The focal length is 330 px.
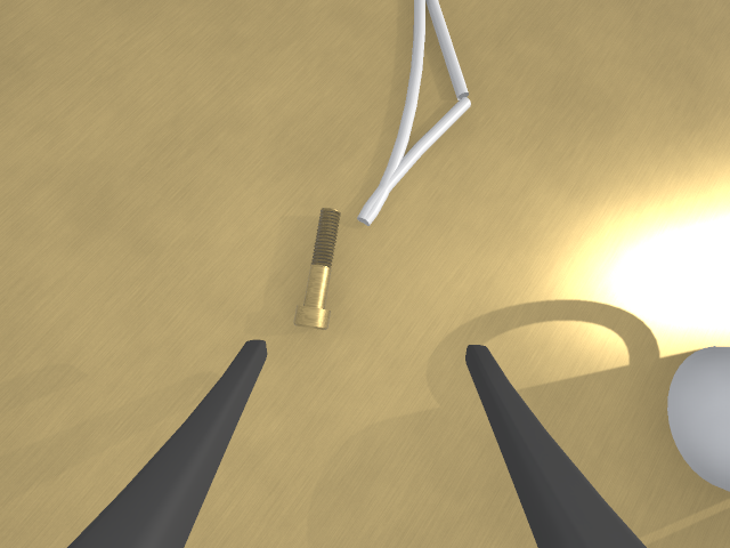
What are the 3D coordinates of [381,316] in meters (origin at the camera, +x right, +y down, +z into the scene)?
(0.008, 0.021, 0.160)

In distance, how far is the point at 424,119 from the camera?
7.05 inches

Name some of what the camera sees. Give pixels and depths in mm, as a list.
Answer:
- bolt (319,273): 147 mm

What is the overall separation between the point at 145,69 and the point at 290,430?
18.9cm

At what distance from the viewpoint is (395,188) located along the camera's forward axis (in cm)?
17.1

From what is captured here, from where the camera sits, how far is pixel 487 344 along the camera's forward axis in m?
0.164

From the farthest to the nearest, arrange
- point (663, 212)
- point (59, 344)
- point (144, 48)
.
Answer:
point (663, 212) > point (144, 48) > point (59, 344)

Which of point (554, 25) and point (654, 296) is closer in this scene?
point (654, 296)

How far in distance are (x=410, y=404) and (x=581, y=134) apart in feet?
0.588

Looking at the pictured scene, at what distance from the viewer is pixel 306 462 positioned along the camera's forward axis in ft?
0.479

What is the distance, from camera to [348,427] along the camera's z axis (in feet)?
0.493

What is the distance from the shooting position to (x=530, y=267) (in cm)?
17.3

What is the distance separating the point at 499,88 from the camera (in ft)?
0.616

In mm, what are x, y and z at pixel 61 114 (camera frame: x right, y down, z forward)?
(-144, -75, 156)

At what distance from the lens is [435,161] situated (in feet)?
0.577

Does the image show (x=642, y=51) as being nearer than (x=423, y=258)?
No

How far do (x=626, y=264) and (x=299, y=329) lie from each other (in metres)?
0.179

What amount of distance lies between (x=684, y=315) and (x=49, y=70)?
1.146 feet
